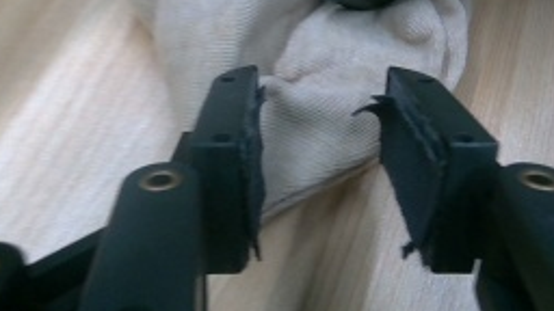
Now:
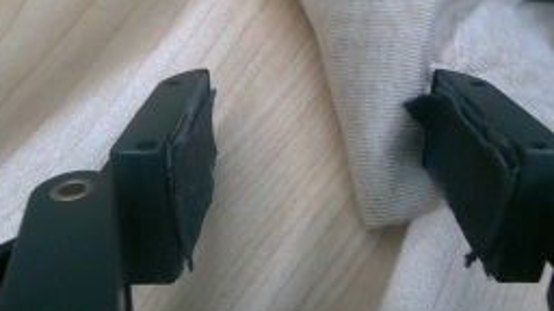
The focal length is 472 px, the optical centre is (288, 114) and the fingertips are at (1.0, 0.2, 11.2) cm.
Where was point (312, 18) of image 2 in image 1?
[158, 52]
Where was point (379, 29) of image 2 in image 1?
[194, 51]
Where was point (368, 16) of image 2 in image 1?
[185, 41]
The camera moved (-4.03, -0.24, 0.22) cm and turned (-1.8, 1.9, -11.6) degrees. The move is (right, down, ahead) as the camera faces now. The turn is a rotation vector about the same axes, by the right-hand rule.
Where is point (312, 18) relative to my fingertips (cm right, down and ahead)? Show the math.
Match in image 1: (158, 52)
Lens distortion: small
With the camera's turn undone = (158, 52) rotated by (1.8, -1.9, 11.6) degrees = (157, 9)
Shift in x = 157 − 312 = -155 px
Pixels from centre = 157 − 288 = -131 px
Depth = (focal length × move right − pixels from centre × move ahead) / shift = (472 × (-4.03) − (-131) × 0.22) / (-155) = (-1902.16 − (-28.82)) / (-155) = -1873.34 / (-155) = 12.1 cm
Right of the camera = (x − centre x) × depth / focal length = (312 − 288) × 12.1 / 472 = 0.6 cm
Down from the camera = (y − centre y) × depth / focal length = (18 − 114) × 12.1 / 472 = -2.5 cm
From the fingertips = (right, down, depth) − fingertips = (0.6, -2.5, 12.1) − (1.0, 0.2, 11.2) = (-0.4, -2.7, 0.9) cm
Between the fingers? no
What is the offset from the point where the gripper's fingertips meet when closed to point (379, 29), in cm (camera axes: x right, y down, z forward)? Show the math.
Match in image 1: (194, 51)
Lens distortion: small
With the camera's turn undone = (194, 51) rotated by (1.8, -1.9, 11.6) degrees = (193, 16)
Shift in x = 193 − 379 = -186 px
Pixels from centre = 193 − 288 = -95 px
Depth = (focal length × move right − pixels from centre × move ahead) / shift = (472 × (-4.03) − (-95) × 0.22) / (-186) = (-1902.16 − (-20.9)) / (-186) = -1881.26 / (-186) = 10.1 cm
Right of the camera = (x − centre x) × depth / focal length = (379 − 288) × 10.1 / 472 = 1.9 cm
Down from the camera = (y − centre y) × depth / focal length = (29 − 114) × 10.1 / 472 = -1.8 cm
From the fingertips = (right, down, depth) − fingertips = (1.9, -1.8, 10.1) − (1.0, 0.2, 11.2) = (0.9, -2.0, -1.1) cm
Between the fingers? no
